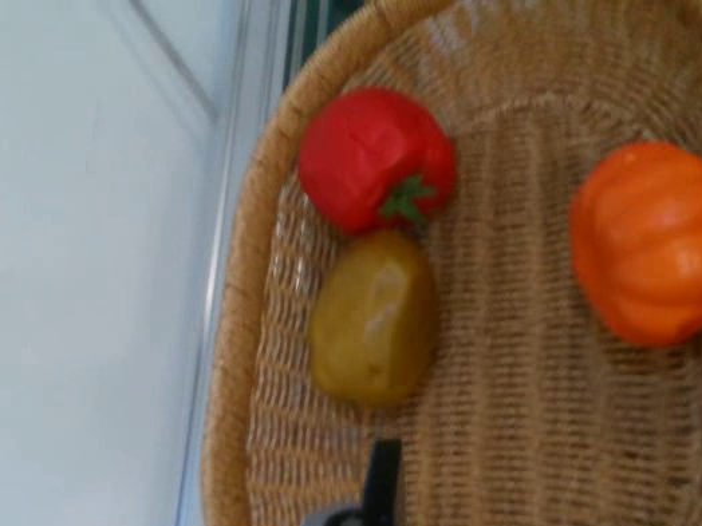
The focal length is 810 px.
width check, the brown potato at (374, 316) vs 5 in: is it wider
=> No
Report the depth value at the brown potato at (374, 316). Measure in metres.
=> 0.385 m
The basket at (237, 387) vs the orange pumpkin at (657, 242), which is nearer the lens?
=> The orange pumpkin
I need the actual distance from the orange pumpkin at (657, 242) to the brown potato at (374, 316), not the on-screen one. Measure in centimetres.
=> 13.9 cm
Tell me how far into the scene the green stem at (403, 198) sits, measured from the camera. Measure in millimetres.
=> 420 mm
